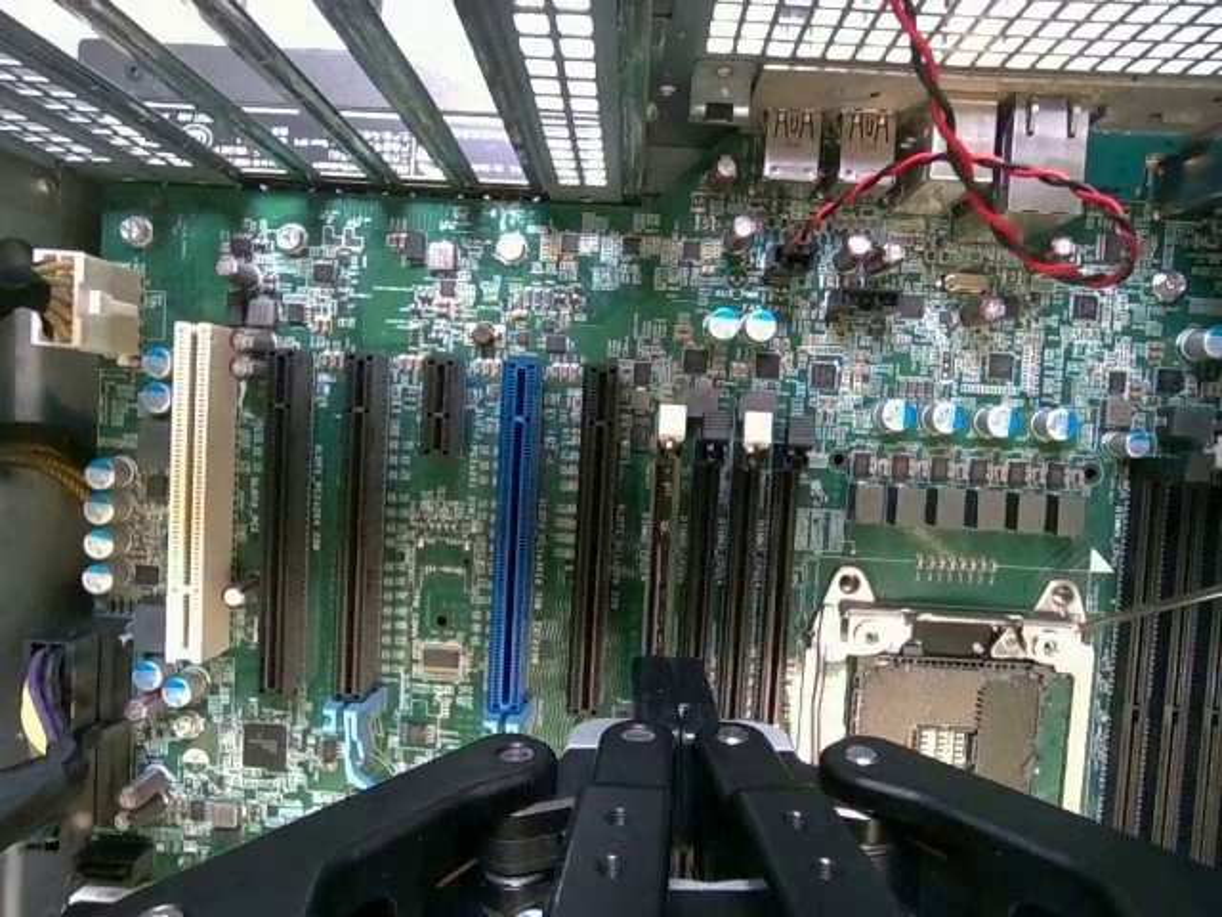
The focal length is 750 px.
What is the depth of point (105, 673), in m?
0.19
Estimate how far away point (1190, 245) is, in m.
0.19
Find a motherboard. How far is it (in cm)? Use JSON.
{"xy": [545, 444], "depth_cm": 19.9}
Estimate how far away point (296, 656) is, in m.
0.20
